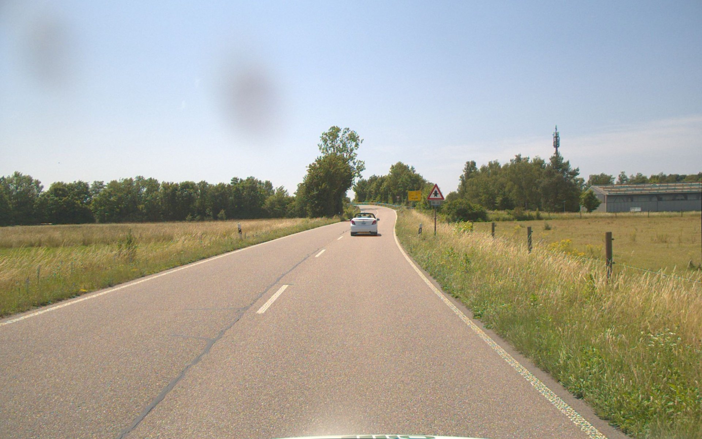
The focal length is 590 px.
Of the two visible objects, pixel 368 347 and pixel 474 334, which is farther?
pixel 474 334

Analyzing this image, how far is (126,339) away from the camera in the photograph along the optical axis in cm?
719

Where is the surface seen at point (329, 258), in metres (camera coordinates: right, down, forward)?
(-0.92, 1.38, 20.12)

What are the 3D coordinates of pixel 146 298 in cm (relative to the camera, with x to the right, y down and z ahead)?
(-383, 143, 1076)

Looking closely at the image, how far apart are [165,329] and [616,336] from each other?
5620 millimetres

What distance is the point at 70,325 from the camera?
7.98m

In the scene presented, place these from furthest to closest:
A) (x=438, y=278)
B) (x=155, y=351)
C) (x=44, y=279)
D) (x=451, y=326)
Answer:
(x=438, y=278) > (x=44, y=279) > (x=451, y=326) > (x=155, y=351)

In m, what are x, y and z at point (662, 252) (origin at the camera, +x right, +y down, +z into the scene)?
(13.40, 1.53, 25.85)

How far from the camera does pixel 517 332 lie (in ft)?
23.8

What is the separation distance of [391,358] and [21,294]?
7.82 metres

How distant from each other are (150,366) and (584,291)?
7401 millimetres

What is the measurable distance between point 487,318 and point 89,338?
543 centimetres

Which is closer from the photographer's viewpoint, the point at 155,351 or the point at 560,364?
the point at 560,364

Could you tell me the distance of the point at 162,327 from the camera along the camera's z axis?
8.03 metres

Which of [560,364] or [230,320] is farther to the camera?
[230,320]

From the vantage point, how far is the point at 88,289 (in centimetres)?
1158

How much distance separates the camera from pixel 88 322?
8.26 metres

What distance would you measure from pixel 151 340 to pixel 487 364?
3.97 meters

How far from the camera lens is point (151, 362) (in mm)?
6102

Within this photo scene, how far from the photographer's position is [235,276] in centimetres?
1442

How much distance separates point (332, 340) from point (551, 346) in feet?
8.56

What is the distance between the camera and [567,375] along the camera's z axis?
18.3 feet

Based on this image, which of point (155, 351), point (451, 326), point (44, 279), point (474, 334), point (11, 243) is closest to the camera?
point (155, 351)
